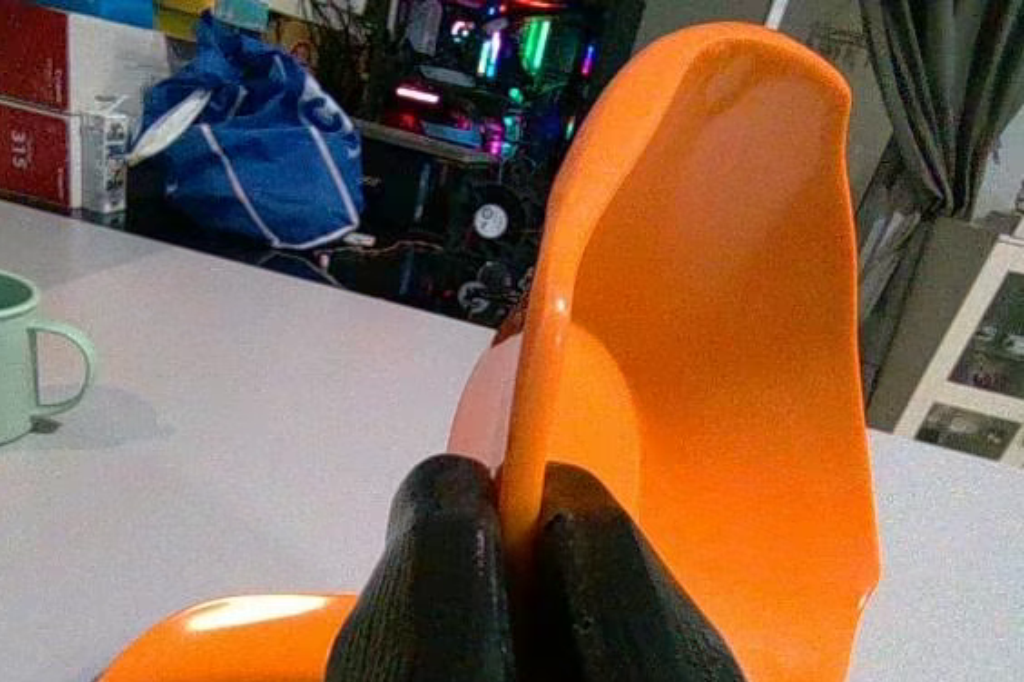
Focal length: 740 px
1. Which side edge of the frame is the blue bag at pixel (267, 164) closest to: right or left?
left
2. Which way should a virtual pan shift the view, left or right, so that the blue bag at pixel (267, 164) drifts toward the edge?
right
